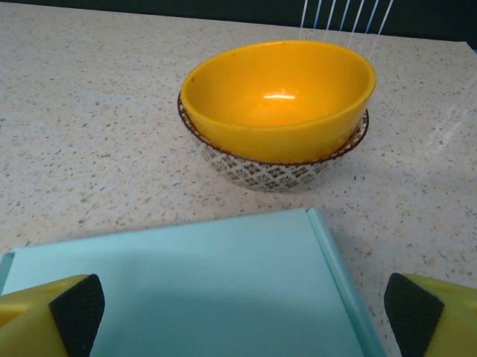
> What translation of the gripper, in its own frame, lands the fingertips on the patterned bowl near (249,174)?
right by 0.4 cm / up by 0.5 cm / forward by 7.8 cm
